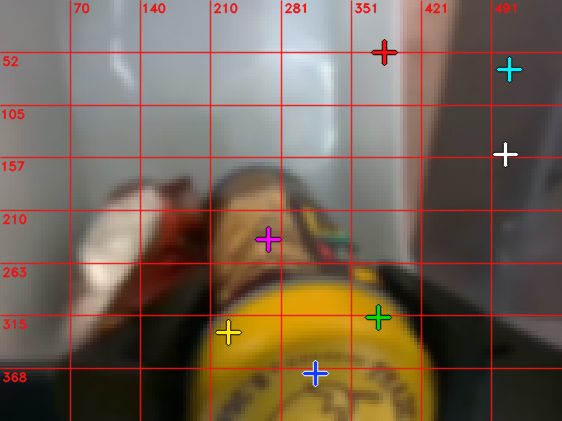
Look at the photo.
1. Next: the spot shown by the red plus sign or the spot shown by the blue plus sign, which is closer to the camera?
The closer one is the spot shown by the blue plus sign.
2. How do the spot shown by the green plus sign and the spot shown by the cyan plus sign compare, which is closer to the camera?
The spot shown by the green plus sign.
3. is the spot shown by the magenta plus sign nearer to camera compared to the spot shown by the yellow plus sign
No
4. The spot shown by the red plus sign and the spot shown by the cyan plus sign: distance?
~6.6 cm
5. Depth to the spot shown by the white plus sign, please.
Somewhere near 19.9 cm.
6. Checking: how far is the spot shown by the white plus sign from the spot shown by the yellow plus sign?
I get 18.9 cm.
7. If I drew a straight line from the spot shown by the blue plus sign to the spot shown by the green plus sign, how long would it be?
I get 1.4 cm.
